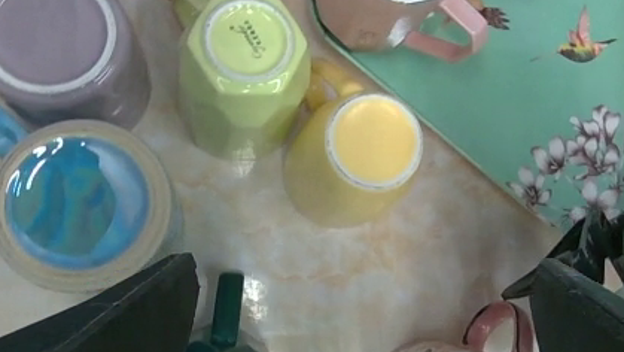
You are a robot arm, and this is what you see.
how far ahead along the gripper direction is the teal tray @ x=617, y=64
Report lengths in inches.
12.6 inches.
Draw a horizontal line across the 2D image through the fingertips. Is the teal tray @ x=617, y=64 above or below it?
Above.
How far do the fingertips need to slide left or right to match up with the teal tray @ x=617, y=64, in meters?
Right 0.215 meters.
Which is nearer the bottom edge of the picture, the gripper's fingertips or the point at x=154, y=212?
The gripper's fingertips.
